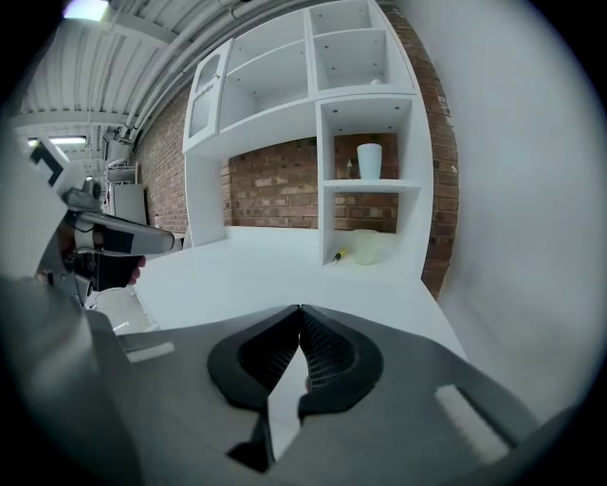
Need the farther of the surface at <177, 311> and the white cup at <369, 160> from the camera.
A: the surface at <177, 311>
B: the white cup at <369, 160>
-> B
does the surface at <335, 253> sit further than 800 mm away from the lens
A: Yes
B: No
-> B
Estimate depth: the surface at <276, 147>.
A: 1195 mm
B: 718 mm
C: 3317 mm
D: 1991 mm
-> B
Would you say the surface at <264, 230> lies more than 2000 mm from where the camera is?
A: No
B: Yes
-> A
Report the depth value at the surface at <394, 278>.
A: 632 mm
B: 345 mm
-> B
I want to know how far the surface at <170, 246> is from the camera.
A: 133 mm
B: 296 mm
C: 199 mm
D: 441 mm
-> A
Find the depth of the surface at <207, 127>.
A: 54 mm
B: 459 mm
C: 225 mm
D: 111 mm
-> B
